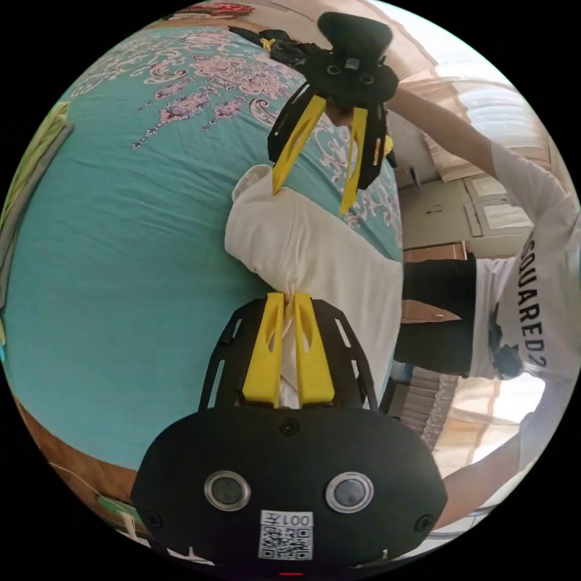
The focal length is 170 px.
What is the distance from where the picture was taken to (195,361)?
0.15 metres

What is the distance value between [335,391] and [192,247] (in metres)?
0.18

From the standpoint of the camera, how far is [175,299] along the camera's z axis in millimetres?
145

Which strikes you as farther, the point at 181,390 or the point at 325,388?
the point at 181,390

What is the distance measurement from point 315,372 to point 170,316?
14.8 centimetres

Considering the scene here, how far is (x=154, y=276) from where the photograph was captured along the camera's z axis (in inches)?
5.20

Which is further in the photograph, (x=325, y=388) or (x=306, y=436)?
(x=325, y=388)

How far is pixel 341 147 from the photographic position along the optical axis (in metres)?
0.34

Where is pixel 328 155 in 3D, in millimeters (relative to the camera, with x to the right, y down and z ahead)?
(81, -313, 299)

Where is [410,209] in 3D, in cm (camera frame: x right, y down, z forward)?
(184.8, -135.9, 209.4)

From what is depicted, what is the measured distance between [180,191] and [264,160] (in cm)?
12.8

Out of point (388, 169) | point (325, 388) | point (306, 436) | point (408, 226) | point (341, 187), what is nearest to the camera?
point (306, 436)

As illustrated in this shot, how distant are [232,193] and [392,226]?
488mm

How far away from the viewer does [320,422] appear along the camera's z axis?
0.05m

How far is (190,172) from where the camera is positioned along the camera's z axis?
0.476 ft

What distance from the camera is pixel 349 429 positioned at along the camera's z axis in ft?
0.15

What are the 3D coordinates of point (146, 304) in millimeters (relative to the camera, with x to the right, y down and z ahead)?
(-140, 8, 127)

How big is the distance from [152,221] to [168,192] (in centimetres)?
3.7

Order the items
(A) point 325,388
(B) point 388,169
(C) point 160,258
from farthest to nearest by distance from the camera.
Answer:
(B) point 388,169 > (C) point 160,258 > (A) point 325,388

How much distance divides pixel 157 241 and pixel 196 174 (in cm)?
9.2

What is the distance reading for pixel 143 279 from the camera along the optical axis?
0.12 meters

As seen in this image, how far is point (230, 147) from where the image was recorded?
0.17m
